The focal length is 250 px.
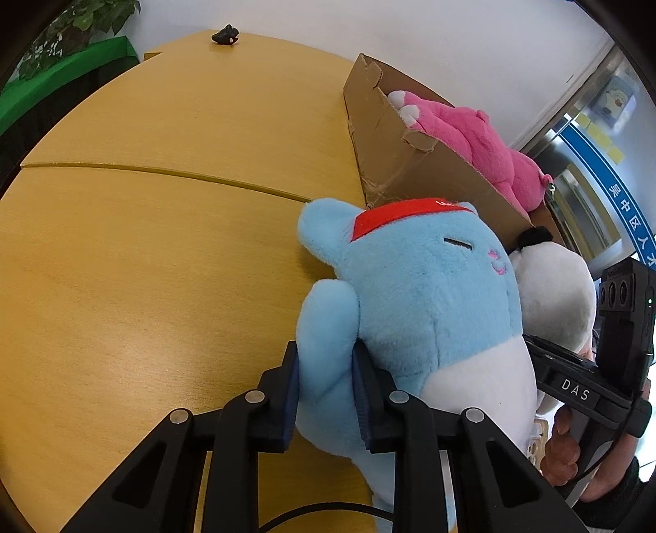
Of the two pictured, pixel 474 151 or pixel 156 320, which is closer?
pixel 156 320

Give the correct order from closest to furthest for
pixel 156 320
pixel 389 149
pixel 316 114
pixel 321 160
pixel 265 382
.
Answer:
pixel 265 382
pixel 156 320
pixel 389 149
pixel 321 160
pixel 316 114

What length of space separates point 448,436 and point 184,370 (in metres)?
0.116

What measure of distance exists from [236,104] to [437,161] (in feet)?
0.720

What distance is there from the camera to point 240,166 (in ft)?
0.587

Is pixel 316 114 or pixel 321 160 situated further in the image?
pixel 316 114

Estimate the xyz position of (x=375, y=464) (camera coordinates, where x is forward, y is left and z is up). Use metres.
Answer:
(0.092, -0.023, -0.081)

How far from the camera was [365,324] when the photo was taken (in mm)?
102

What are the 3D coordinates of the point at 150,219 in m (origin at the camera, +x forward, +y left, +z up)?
(0.131, 0.109, 0.040)

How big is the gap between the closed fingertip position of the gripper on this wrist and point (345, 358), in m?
0.031

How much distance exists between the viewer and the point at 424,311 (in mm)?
88

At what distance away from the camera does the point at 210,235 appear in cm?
14.4

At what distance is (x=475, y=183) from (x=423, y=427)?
0.614 ft

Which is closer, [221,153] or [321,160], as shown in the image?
[221,153]

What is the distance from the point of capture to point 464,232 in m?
0.098

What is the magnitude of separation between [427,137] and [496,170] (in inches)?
12.13

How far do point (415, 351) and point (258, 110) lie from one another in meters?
0.280

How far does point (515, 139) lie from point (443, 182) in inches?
46.98

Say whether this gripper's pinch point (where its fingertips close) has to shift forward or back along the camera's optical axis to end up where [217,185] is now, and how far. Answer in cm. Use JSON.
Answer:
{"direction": "forward", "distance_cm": 3.1}

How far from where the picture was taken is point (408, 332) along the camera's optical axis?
0.291 ft

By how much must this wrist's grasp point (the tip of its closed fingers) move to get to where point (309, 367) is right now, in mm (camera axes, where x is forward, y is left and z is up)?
(-30, 5, 0)

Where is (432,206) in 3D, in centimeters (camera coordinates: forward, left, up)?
(11.4, -5.4, 3.9)

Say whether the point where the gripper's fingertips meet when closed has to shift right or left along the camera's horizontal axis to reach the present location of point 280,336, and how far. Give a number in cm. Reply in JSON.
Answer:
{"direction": "left", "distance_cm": 2.3}

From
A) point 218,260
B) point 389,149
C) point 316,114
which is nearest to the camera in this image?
point 218,260

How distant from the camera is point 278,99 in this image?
256 mm

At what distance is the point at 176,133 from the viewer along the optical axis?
16.9cm

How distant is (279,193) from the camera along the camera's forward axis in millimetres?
181
